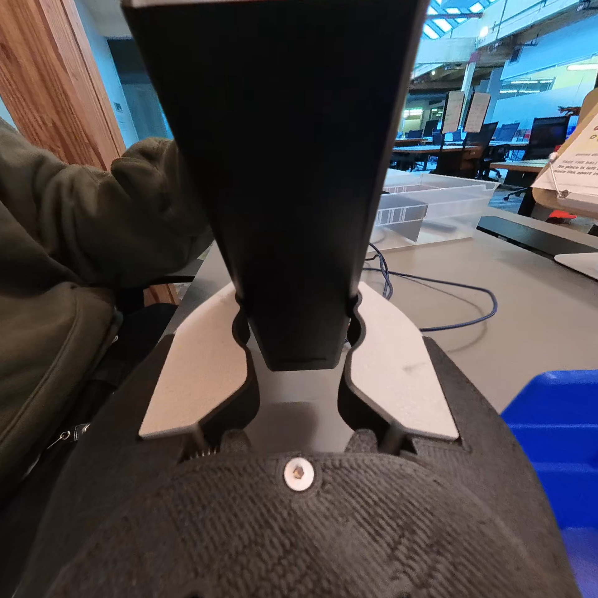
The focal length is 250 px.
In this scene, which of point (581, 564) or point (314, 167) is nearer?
point (314, 167)

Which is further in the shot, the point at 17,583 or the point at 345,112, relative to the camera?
the point at 17,583

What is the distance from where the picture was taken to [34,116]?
0.629 m

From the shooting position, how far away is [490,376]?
21.8cm

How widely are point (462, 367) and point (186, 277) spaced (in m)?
0.426

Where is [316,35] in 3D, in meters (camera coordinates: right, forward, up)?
(0.003, 0.044, 0.046)

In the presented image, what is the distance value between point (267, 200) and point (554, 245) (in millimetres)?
623

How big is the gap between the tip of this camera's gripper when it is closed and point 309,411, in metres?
0.109

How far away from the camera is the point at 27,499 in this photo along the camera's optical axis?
177mm

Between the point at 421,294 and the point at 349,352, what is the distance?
11.41 inches

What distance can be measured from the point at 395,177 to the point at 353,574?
70.7 cm

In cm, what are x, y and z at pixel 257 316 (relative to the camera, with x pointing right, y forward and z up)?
(-1.9, 11.2, -0.8)

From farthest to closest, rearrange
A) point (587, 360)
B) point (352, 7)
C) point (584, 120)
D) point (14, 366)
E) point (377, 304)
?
1. point (584, 120)
2. point (587, 360)
3. point (14, 366)
4. point (377, 304)
5. point (352, 7)

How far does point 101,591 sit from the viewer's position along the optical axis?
37 millimetres

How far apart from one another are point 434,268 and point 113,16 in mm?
6184

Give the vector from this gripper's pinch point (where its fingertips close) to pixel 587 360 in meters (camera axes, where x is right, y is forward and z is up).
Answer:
(0.262, 0.083, -0.063)

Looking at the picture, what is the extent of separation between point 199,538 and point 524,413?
12.0 centimetres

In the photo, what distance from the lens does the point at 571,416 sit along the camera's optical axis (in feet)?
0.318

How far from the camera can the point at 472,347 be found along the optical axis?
9.76 inches

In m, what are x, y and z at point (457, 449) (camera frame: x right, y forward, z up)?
(0.037, 0.058, -0.035)

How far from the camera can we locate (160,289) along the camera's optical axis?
3.097 feet

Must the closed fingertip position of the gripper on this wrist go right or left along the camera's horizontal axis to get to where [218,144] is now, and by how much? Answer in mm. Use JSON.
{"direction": "left", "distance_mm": 18}

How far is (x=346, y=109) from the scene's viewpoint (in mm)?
52

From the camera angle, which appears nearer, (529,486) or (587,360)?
(529,486)

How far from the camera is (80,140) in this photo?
665 mm

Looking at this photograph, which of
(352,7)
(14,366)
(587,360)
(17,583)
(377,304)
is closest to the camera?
(352,7)

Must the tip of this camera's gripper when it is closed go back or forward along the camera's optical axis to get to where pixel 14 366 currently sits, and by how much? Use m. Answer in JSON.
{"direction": "forward", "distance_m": 0.040}
